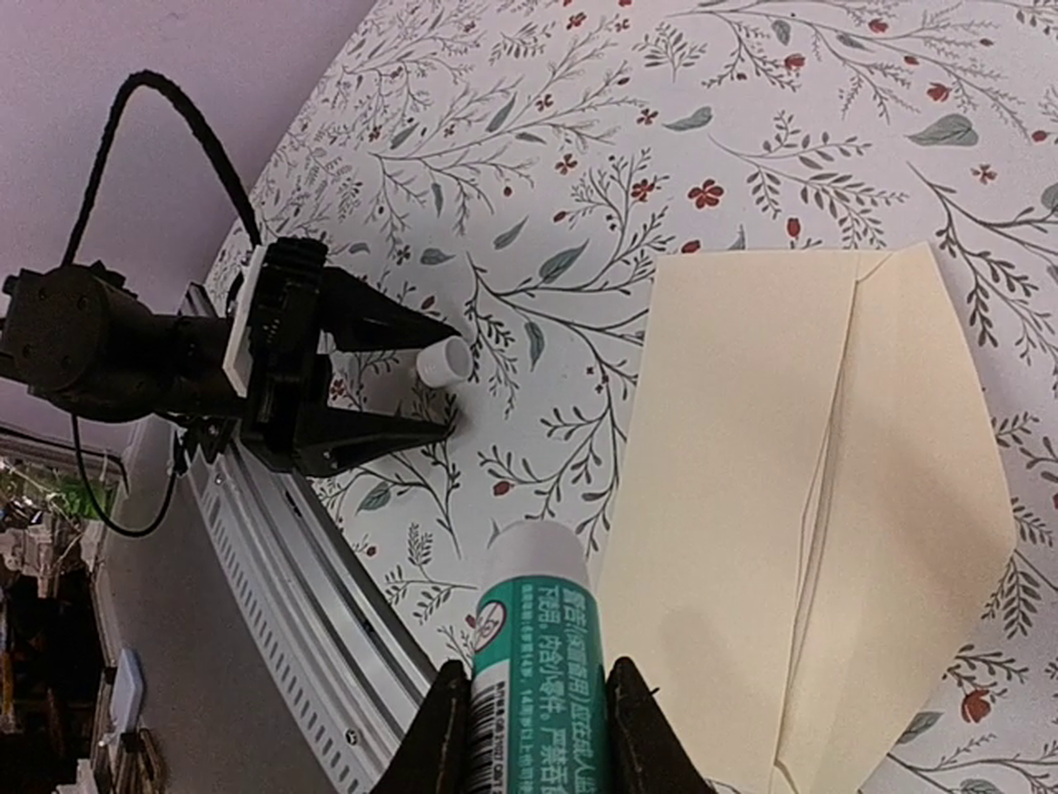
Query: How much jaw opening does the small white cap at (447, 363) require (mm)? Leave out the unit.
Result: 30
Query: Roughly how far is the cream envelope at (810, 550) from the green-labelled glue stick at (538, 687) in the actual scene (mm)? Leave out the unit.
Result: 153
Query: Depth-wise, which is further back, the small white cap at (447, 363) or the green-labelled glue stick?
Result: small white cap
